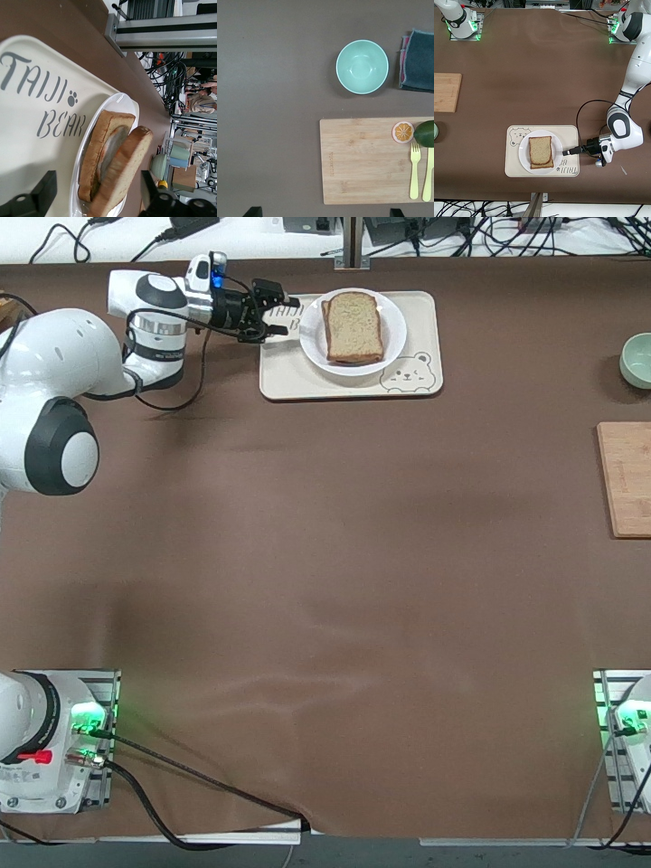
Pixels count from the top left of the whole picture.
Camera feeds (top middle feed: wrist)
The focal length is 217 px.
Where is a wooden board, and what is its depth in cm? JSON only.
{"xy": [369, 162], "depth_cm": 57.4}
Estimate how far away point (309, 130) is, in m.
0.574
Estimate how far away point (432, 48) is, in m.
0.516
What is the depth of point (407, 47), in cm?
51.2
